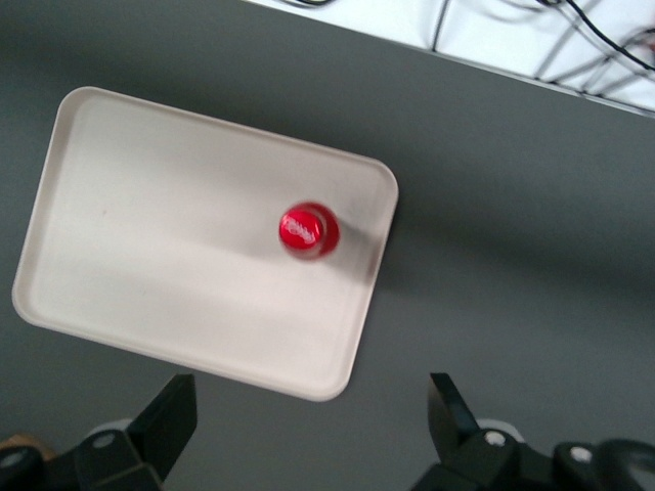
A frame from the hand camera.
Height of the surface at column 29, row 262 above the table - 0 mm
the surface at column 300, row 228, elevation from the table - 182 mm
